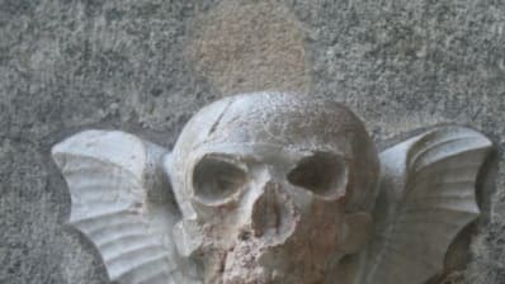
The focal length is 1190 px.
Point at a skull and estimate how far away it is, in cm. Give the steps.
Pixel: (272, 194)
Edges: (206, 283), (340, 105)
Size in the image = √((340 - 206)² + (283 - 105)²) = 223 px
Real size ≈ 16.7 cm
Distance = focal length × real size / size in the image = 1190 × 16.7 / 223 = 89.1 cm
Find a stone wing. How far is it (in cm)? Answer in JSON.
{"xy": [418, 216], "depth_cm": 98.3}
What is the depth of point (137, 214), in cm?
97.7
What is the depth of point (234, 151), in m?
0.884
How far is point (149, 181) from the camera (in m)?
0.959
